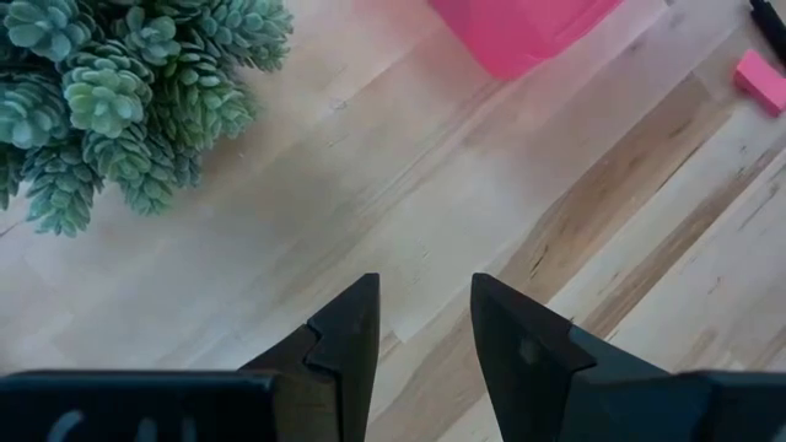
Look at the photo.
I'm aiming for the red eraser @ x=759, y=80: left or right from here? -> right
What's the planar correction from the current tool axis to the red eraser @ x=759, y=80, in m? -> 0.25 right; 0.06 up
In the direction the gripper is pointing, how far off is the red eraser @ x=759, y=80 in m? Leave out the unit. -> 0.21
